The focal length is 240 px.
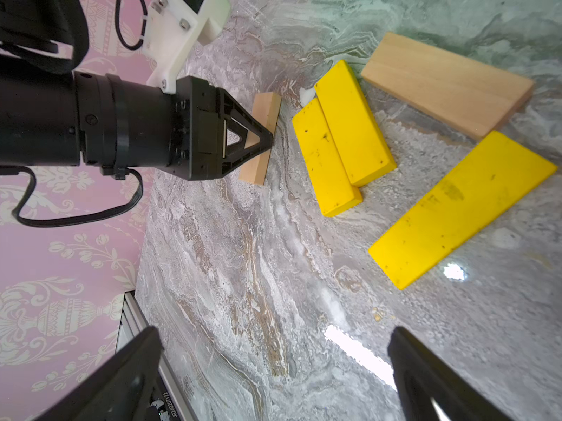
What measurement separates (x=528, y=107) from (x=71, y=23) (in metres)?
0.238

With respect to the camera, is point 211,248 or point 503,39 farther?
point 211,248

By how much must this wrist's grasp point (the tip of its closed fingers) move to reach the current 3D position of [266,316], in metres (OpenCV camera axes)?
(-0.012, 0.051, 0.145)

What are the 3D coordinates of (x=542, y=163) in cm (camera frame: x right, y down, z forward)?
(11.8, -2.0, 11.2)

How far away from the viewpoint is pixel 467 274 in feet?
0.454

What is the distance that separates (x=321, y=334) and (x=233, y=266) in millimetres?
130

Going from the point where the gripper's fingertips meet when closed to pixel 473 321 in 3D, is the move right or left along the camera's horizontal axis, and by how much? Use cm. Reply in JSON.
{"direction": "right", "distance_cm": 10.9}

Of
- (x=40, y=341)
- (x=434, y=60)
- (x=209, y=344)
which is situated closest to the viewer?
(x=434, y=60)

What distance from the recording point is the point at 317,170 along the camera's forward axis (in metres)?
0.195

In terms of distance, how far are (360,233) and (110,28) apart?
1.886ft

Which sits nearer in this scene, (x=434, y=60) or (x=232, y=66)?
(x=434, y=60)

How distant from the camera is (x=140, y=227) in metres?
0.563

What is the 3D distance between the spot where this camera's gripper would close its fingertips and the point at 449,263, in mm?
115

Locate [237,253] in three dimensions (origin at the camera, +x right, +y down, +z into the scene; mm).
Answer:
(-52, 47, 279)

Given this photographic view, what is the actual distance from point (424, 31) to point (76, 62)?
0.216 m

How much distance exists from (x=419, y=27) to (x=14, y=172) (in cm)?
26.8

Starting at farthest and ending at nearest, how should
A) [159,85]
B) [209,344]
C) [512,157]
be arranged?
1. [209,344]
2. [159,85]
3. [512,157]

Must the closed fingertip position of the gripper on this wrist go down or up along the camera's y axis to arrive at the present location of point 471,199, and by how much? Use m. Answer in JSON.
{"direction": "up", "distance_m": 0.055}

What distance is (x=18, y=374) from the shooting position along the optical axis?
18.44 inches

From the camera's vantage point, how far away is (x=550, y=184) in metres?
0.120

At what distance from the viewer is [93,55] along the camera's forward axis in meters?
0.425

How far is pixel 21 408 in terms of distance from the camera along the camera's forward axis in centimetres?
48.8

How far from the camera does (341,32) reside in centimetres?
20.4

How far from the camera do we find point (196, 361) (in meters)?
0.325

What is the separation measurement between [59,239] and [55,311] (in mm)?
151

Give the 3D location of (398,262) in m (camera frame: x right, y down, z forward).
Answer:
(0.072, 0.030, 0.149)
